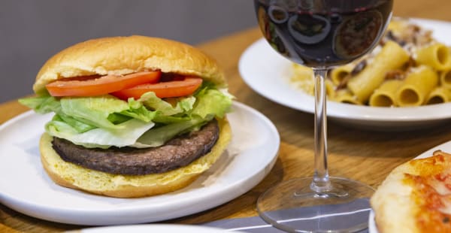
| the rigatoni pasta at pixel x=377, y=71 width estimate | 1.5 centimetres |
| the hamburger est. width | 12.4 centimetres |
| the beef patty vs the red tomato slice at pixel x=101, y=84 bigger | the beef patty |
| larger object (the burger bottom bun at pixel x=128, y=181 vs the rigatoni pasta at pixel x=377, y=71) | the burger bottom bun |
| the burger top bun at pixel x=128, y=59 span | 10.6 centimetres |
